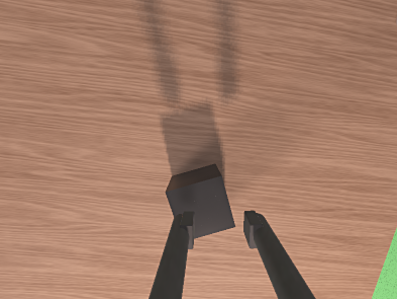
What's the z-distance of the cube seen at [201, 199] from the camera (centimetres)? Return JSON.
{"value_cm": 15.2}

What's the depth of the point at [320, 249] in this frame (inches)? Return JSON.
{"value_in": 8.4}

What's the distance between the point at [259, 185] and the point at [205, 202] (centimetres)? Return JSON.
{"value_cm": 7.7}

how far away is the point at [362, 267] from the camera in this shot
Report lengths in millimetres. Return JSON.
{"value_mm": 217}

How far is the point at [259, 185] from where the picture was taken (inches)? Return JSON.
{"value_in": 7.9}

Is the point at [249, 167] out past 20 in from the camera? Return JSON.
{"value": false}

